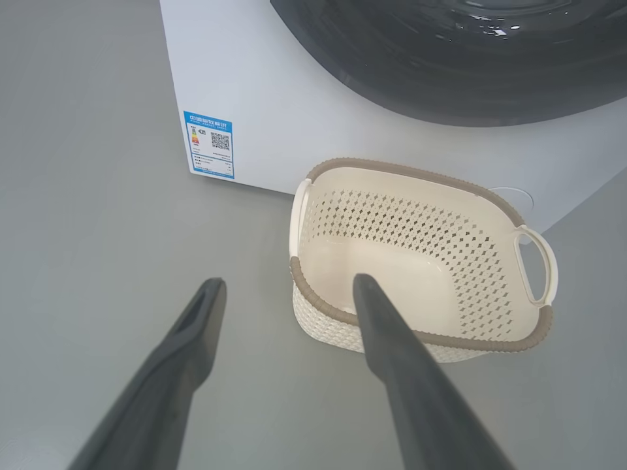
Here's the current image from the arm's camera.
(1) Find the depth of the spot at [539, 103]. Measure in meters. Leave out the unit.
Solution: 0.287
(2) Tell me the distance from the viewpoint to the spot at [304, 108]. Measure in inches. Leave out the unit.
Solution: 14.6
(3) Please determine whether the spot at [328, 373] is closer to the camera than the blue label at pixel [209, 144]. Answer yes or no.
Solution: yes
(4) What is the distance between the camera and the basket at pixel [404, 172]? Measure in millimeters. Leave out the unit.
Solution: 404
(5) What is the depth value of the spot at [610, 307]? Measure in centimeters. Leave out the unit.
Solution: 50.5
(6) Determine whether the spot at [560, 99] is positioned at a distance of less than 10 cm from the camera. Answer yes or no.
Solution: no
